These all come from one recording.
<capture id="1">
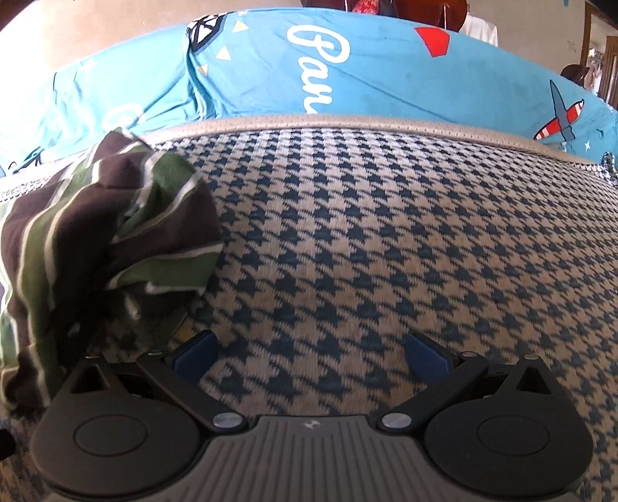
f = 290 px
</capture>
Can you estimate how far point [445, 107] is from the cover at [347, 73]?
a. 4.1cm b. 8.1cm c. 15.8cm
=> c. 15.8cm
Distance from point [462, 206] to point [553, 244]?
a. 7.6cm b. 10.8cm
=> b. 10.8cm
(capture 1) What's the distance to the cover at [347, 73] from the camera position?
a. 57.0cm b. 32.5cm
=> b. 32.5cm
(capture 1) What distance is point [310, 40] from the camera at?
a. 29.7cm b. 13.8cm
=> a. 29.7cm
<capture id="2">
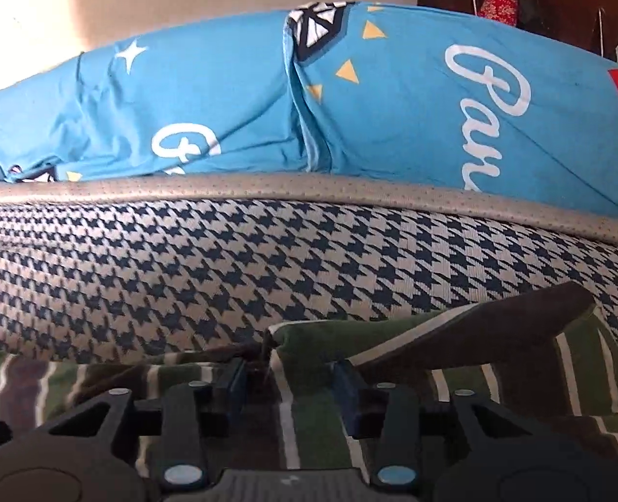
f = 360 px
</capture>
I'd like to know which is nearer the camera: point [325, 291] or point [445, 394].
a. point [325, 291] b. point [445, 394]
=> b. point [445, 394]
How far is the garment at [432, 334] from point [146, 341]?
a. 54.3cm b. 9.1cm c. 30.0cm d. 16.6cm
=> d. 16.6cm
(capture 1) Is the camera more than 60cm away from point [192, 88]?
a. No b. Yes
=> a. No
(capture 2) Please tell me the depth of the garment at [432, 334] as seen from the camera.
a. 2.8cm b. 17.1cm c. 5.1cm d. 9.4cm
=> b. 17.1cm
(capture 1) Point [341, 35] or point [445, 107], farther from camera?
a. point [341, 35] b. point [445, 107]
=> b. point [445, 107]
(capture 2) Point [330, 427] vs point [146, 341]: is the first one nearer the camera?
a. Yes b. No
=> a. Yes
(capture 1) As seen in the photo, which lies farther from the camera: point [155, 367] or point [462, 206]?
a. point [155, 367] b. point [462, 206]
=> b. point [462, 206]
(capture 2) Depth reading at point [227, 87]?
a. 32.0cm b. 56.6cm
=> a. 32.0cm
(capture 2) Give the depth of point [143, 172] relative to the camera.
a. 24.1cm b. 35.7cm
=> b. 35.7cm
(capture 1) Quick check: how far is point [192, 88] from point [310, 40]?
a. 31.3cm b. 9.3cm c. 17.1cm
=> c. 17.1cm
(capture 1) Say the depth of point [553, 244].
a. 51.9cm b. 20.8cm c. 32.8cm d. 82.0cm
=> b. 20.8cm
